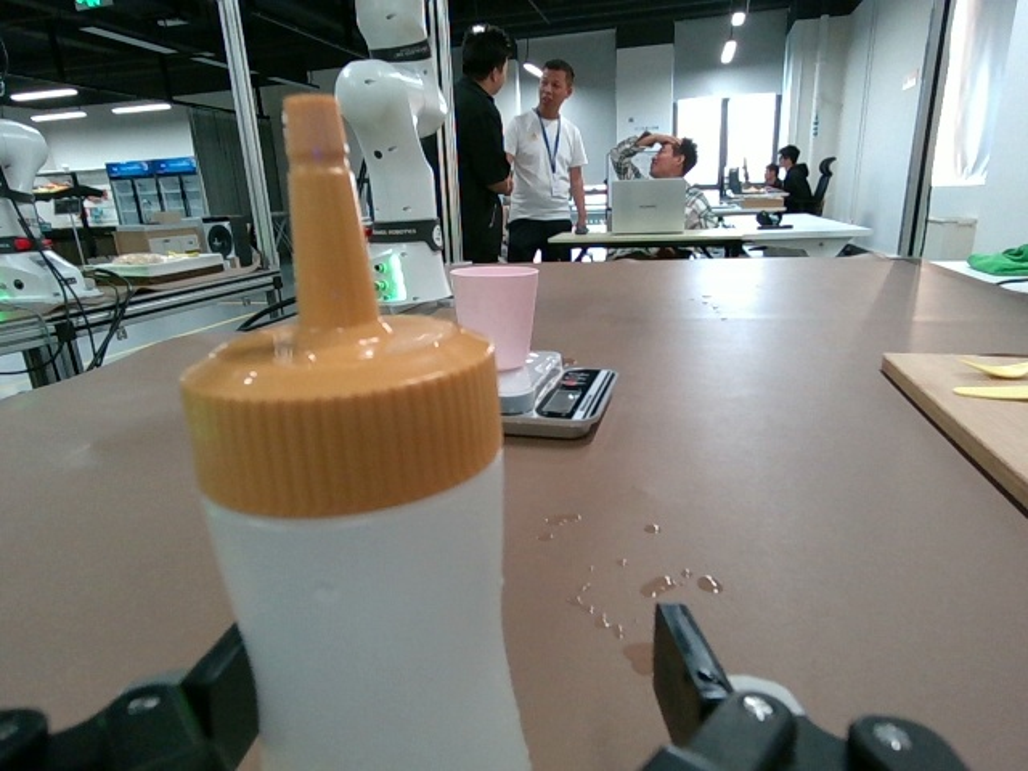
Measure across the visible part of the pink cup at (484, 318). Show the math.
Physical size ≈ 6.3 cm
Edge pixels: (458, 318), (532, 318)
Size in pixels = 532 − 458 = 74 px
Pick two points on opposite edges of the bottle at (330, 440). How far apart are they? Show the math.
Physical size ≈ 4.6 cm
Edge pixels: (195, 455), (500, 423)
Size in pixels = √((500 − 195)² + (455 − 423)²) = 307 px
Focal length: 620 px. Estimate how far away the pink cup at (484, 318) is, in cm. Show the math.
Distance = focal length × physical size / size in pixels = 620 × 6.3 / 74 = 52.8 cm
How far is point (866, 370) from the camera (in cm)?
63.1
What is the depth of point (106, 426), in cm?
55.6
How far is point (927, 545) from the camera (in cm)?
32.4
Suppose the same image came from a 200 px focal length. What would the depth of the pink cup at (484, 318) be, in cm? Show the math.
Distance = focal length × physical size / size in pixels = 200 × 6.3 / 74 = 17.0 cm
